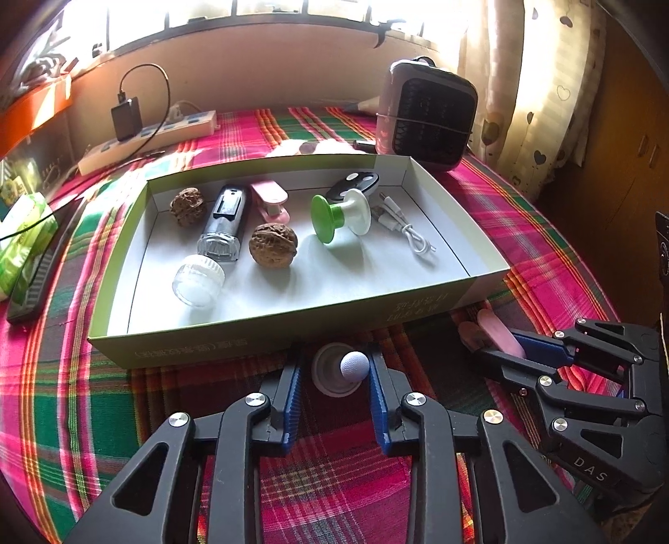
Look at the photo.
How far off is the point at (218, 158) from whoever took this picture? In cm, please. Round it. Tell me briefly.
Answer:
The point at (218, 158) appears at a camera distance of 25 cm.
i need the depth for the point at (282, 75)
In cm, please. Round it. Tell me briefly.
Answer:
From the viewpoint of this photo, the point at (282, 75) is 38 cm away.
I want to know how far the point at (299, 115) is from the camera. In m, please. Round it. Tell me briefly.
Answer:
The depth of the point at (299, 115) is 0.39 m.
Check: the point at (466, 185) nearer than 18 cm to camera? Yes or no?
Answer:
no
